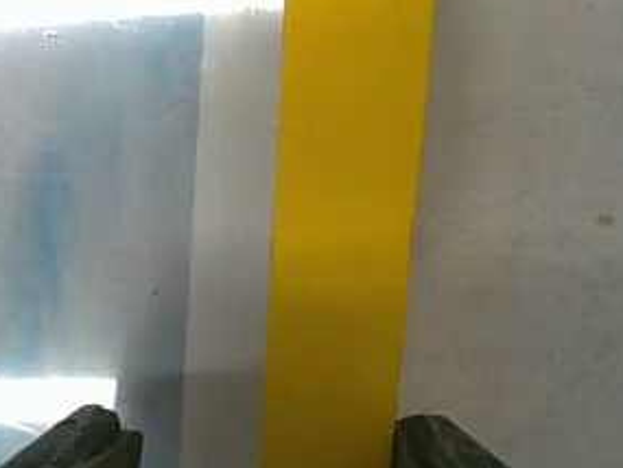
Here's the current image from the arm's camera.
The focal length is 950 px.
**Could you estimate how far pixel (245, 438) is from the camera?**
16.3 centimeters.

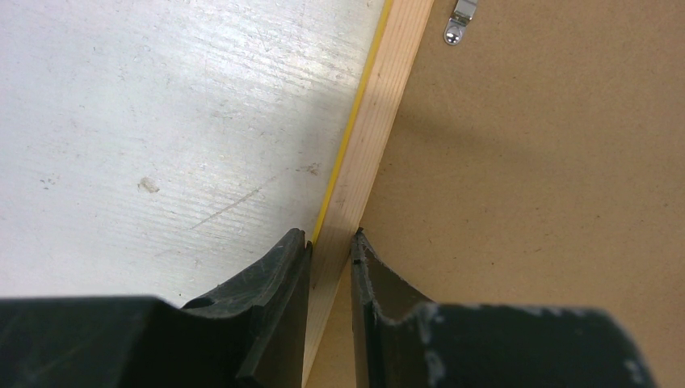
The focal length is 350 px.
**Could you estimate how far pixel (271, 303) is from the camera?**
7.3 centimeters.

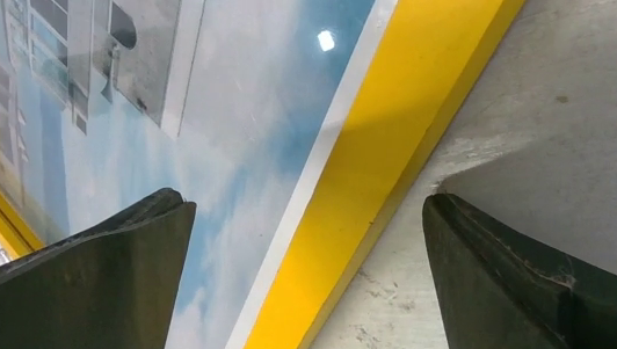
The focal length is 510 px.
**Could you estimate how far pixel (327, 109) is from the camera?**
16.0 centimeters.

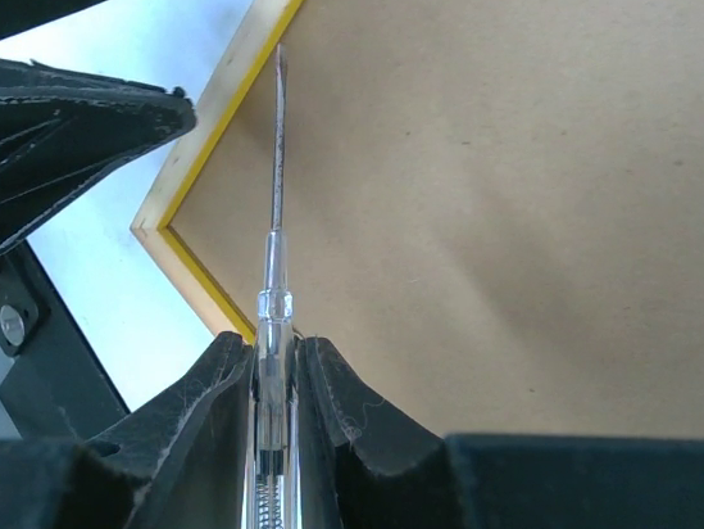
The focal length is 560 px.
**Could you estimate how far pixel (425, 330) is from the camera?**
22.6 centimeters.

